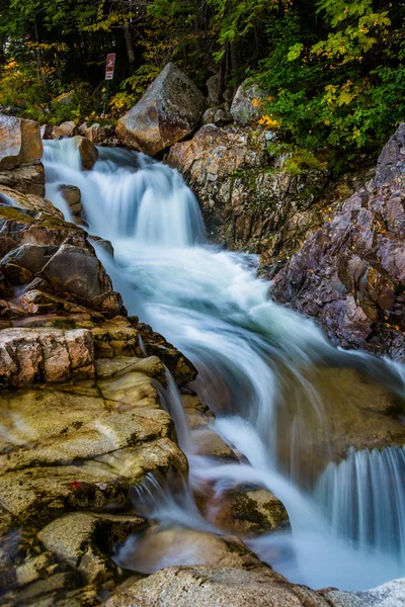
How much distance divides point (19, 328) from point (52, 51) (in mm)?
17994

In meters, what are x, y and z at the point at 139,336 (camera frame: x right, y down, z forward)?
(-0.74, 0.38, 4.61)

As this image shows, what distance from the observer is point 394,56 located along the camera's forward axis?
8.32 m

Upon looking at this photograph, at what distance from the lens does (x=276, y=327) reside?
7473mm

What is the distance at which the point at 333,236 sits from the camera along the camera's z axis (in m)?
7.16

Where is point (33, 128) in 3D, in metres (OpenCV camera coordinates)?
(-3.81, -3.95, 8.96)

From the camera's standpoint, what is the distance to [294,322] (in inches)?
297

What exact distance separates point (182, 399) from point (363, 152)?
7663mm

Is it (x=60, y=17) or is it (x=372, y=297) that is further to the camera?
(x=60, y=17)

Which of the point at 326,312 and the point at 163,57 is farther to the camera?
the point at 163,57

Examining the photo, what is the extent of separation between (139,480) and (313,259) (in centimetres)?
577

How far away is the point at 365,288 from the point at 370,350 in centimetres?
101

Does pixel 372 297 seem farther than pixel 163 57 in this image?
No

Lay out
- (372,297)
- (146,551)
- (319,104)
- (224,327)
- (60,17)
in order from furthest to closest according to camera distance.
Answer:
1. (60,17)
2. (319,104)
3. (224,327)
4. (372,297)
5. (146,551)

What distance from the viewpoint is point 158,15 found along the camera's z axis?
41.2 feet

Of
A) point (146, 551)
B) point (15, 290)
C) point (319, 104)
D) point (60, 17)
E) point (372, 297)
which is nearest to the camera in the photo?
point (146, 551)

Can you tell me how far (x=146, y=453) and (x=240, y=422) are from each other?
235cm

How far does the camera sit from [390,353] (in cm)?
625

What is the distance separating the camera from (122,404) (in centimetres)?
339

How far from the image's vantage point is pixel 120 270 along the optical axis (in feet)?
29.3

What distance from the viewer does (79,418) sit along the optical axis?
10.1ft

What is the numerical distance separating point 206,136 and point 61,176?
13.7 feet

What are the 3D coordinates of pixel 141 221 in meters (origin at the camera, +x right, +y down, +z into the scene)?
(-1.72, -2.32, 11.15)
